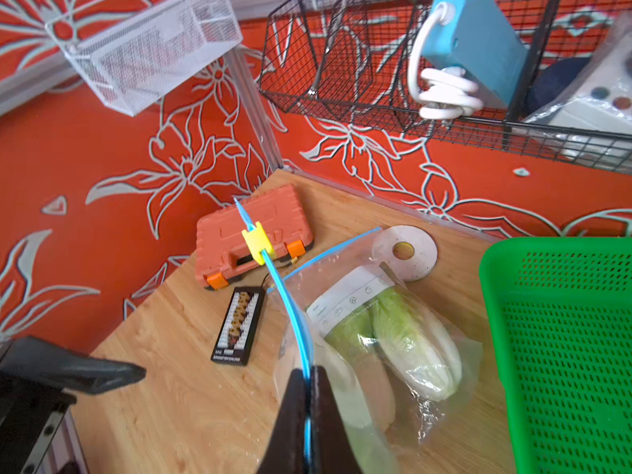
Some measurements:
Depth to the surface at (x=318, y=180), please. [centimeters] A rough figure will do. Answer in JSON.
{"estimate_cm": 78}

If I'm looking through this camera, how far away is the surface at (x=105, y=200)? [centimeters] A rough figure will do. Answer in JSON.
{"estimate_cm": 55}

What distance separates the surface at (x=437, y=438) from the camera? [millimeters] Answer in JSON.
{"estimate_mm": 368}

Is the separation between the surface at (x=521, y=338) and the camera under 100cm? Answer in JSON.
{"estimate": true}

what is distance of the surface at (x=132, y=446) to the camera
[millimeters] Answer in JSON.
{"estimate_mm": 449}

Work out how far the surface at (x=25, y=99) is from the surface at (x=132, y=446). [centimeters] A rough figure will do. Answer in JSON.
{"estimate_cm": 56}

